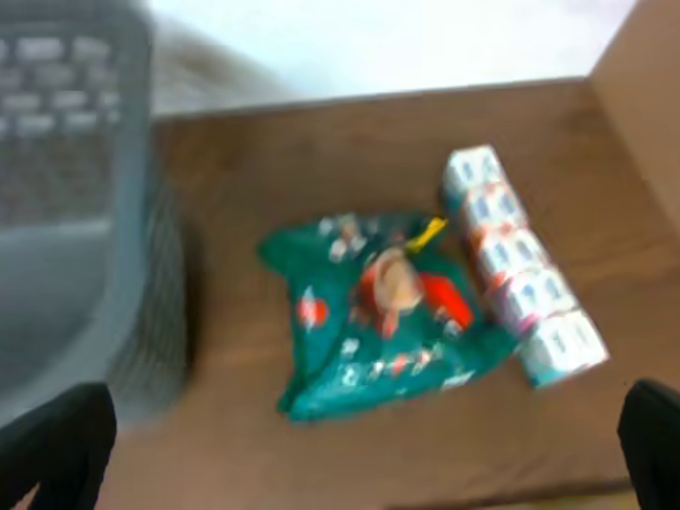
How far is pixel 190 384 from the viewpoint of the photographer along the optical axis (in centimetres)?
46.8

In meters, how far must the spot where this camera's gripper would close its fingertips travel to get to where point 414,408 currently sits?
0.391

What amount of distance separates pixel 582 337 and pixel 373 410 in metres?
0.215

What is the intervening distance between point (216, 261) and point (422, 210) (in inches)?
10.01

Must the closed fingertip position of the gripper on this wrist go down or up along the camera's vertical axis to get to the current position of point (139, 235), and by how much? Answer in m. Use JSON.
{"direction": "up", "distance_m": 0.044}

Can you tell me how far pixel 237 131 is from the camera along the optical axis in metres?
0.621

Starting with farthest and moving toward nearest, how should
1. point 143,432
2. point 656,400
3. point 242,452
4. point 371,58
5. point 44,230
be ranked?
1. point 371,58
2. point 44,230
3. point 242,452
4. point 143,432
5. point 656,400

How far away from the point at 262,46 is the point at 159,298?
0.364 m

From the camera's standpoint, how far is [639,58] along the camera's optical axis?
0.588m

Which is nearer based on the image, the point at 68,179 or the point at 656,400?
the point at 656,400

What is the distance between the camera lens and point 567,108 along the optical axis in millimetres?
659

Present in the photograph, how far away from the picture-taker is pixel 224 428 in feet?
1.474

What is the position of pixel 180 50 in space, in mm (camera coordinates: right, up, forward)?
(-186, 241, 551)

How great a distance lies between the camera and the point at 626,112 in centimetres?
62.3

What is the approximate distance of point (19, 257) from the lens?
1.631 feet

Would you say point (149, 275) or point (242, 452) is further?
point (242, 452)

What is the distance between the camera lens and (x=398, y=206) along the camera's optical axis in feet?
1.877

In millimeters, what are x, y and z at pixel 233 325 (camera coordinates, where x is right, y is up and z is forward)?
(-112, -74, 498)

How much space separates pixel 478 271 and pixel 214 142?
374mm

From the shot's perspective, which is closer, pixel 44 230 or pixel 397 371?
pixel 397 371

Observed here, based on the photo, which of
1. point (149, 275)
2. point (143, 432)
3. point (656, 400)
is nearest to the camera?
point (656, 400)

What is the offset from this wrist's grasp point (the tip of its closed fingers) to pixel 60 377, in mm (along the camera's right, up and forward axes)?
(-129, -20, 116)

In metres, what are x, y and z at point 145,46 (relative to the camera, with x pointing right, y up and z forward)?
(-0.120, 0.130, 0.292)

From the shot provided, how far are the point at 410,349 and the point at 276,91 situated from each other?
409mm

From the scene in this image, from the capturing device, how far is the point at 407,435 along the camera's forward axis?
448 mm

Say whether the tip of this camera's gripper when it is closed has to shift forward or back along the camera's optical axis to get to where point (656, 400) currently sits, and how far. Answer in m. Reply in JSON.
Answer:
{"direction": "back", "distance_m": 0.020}

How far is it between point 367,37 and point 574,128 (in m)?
0.326
